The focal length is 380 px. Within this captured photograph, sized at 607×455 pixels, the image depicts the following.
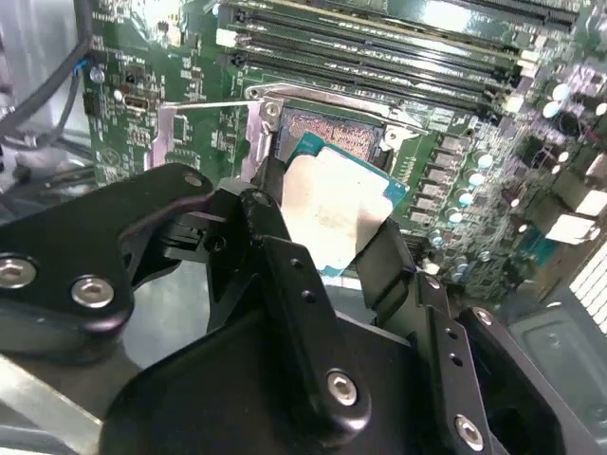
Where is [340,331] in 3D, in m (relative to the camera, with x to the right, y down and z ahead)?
(0.007, 0.021, 0.073)

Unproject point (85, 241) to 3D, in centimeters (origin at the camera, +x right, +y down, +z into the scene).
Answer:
(-4.0, 0.3, 6.8)

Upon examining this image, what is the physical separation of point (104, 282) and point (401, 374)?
63 millimetres

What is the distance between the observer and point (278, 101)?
0.207 meters

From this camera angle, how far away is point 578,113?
207 mm

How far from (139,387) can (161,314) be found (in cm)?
18.2

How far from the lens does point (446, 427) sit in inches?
2.59

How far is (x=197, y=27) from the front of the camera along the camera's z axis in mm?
194

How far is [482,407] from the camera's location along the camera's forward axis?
7.5 cm

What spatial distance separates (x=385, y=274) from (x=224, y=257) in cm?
5.9

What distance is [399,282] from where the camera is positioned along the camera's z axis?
126 millimetres

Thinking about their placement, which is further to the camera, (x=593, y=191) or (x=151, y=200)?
(x=593, y=191)

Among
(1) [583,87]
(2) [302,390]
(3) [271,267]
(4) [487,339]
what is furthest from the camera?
(1) [583,87]

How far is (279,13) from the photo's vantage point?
0.607 feet

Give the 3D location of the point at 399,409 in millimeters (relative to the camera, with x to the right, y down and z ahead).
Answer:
(19, 36, 73)

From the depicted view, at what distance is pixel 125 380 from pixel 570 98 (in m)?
0.246

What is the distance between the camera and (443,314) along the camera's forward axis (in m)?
0.101

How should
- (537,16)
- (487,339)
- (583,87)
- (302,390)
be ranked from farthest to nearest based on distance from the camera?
(583,87) → (537,16) → (487,339) → (302,390)

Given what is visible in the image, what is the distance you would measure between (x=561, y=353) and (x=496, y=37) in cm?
17.4

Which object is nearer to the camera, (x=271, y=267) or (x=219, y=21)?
(x=271, y=267)

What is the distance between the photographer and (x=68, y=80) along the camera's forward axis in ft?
0.737

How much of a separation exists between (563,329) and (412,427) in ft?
0.650

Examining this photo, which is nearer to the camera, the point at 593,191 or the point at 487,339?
the point at 487,339
